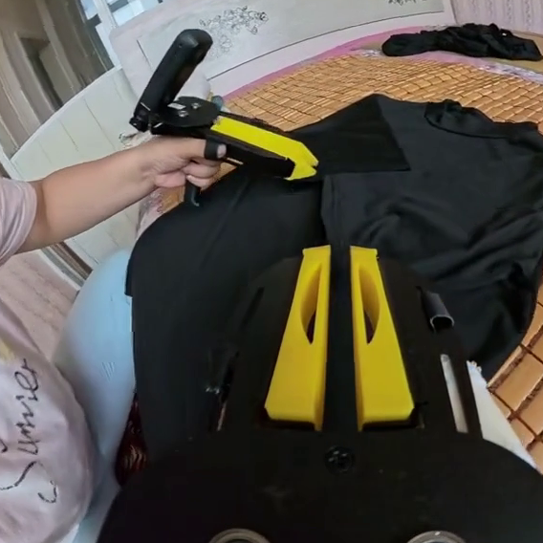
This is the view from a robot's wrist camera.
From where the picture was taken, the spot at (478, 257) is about 237 mm away.
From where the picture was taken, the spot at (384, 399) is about 58 mm away.
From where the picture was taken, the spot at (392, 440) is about 46 mm away.
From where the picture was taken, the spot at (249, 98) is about 1043 mm away.
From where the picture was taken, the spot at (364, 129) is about 471 mm away.
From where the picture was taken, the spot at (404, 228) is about 303 mm away.
